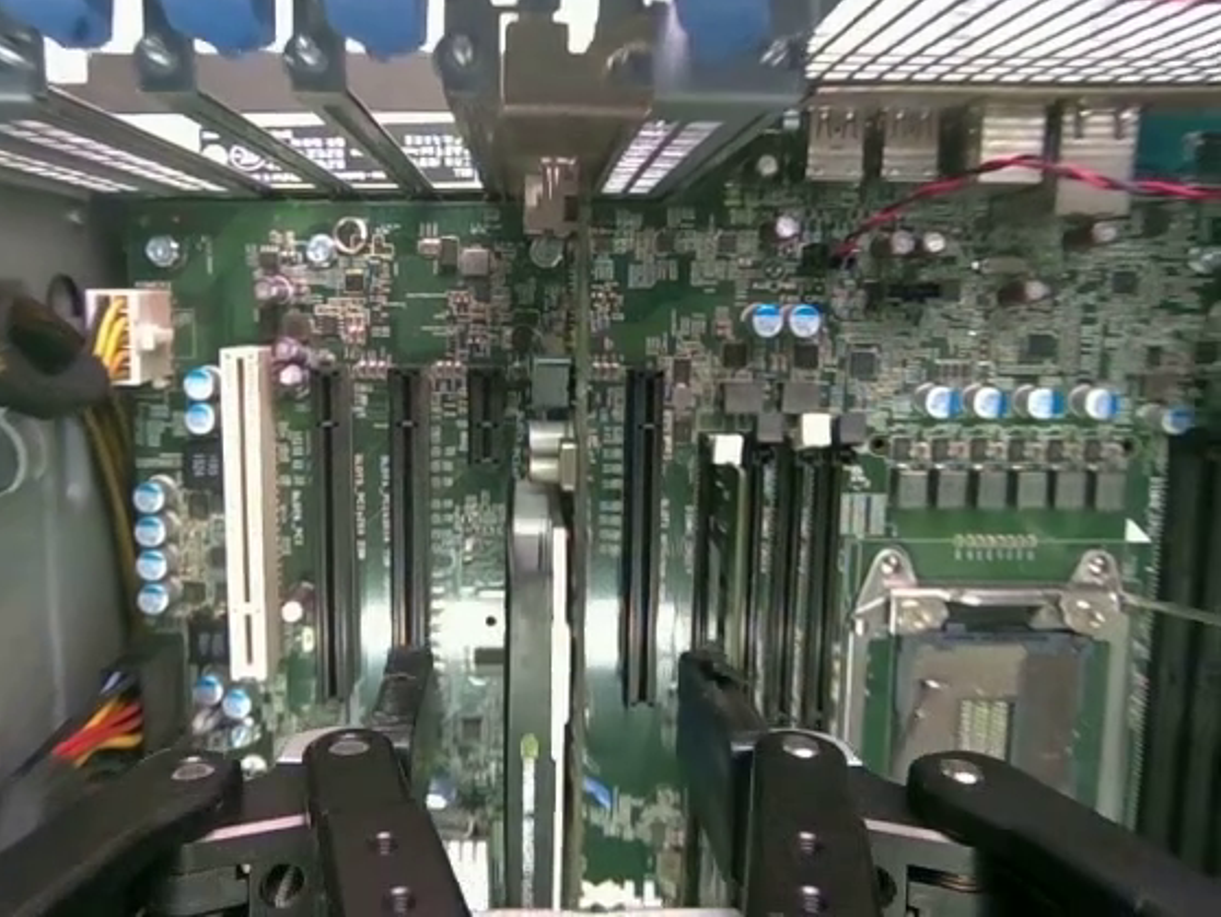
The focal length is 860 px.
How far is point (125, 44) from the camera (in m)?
0.114
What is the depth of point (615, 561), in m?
0.230
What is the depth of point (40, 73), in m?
0.116
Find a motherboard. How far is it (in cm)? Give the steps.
Position in the image: (867, 473)
Endpoints: (142, 550), (1159, 523)
Apparent span = sqrt((1159 - 142)^2 + (550 - 523)^2) = 1017 px
Actual span ≈ 27.2 cm
Distance from the camera = focal length * actual span / apparent span = 860 * 27.2 / 1017 = 23.0 cm
